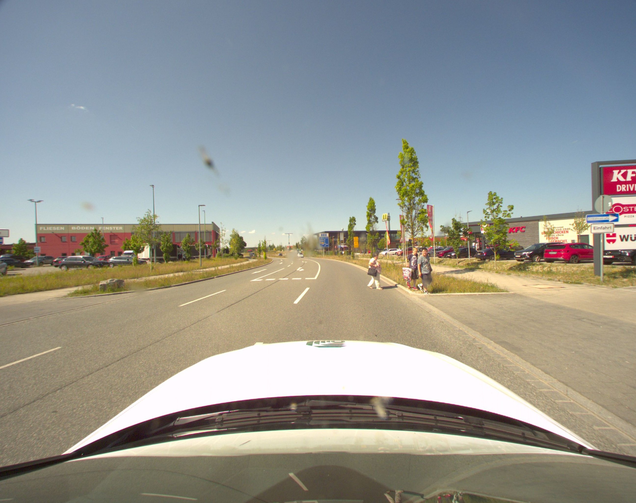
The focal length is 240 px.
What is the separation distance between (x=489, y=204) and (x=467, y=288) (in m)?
13.8

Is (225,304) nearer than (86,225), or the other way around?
(225,304)

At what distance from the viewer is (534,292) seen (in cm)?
714

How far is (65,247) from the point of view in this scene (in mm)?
69398

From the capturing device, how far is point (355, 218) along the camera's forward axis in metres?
34.1

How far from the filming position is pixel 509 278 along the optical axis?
33.7 ft

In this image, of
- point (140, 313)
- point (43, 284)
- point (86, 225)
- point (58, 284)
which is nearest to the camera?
point (140, 313)

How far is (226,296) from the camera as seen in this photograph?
27.8ft

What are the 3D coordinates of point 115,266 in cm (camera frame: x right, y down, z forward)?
(-2213, 174, 2541)

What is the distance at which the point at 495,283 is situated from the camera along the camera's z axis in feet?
29.5

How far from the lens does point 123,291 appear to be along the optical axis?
11.0 metres

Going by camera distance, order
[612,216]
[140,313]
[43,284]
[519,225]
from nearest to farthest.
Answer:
[140,313] → [612,216] → [43,284] → [519,225]

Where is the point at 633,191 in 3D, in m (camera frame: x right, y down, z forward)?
(11.96, -2.23, 9.14)

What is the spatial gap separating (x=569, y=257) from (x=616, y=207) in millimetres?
11454

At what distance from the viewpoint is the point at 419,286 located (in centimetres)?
866

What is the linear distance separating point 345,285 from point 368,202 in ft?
48.4

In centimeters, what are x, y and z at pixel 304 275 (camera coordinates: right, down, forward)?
(-114, 160, 1529)

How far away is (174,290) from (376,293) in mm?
9331

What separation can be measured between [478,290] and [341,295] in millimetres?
4405

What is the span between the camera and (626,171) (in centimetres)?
913

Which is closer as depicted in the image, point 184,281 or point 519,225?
point 184,281

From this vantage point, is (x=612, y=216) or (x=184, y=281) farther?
(x=184, y=281)

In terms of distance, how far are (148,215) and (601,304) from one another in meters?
27.2
